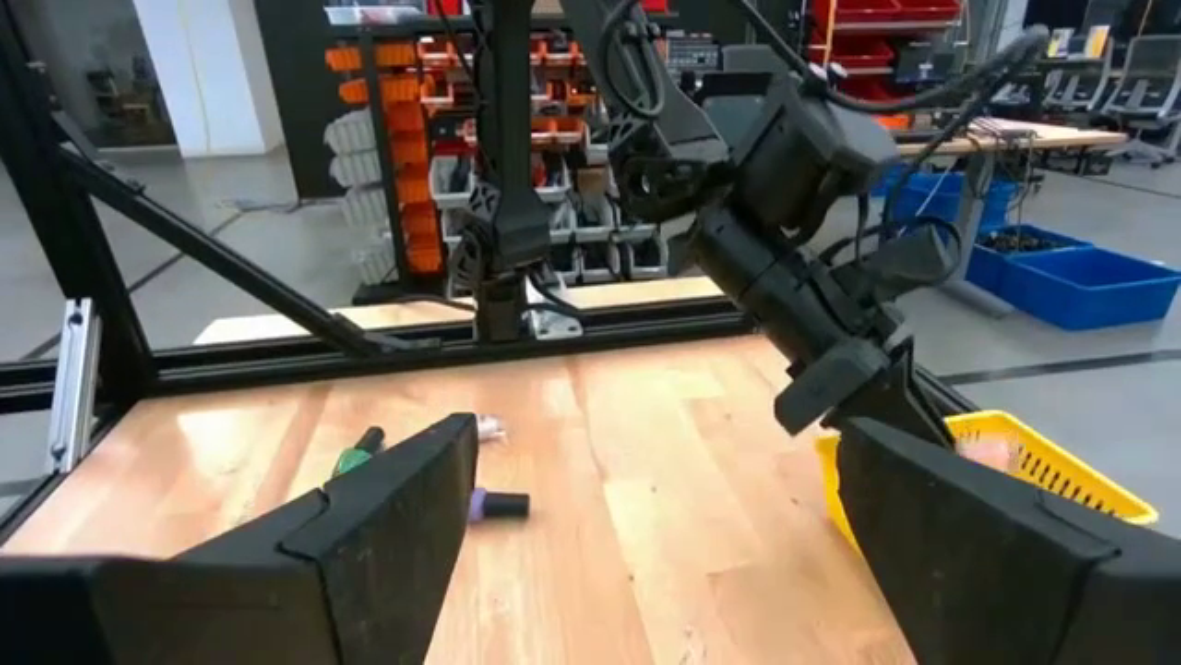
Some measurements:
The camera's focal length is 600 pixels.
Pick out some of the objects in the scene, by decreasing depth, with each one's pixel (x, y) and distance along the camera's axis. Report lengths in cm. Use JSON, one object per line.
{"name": "office chair", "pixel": [1080, 87], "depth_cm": 492.2}
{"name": "red storage bin", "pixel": [849, 52], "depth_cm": 436.8}
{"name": "blue plastic bin", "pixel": [988, 268], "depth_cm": 279.4}
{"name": "blue plastic bin", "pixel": [1080, 289], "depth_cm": 243.1}
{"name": "orange storage bin", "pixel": [403, 117], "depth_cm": 231.2}
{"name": "orange storage bin", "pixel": [569, 130], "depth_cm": 210.9}
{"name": "yellow plastic basket", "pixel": [1041, 462], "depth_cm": 39.0}

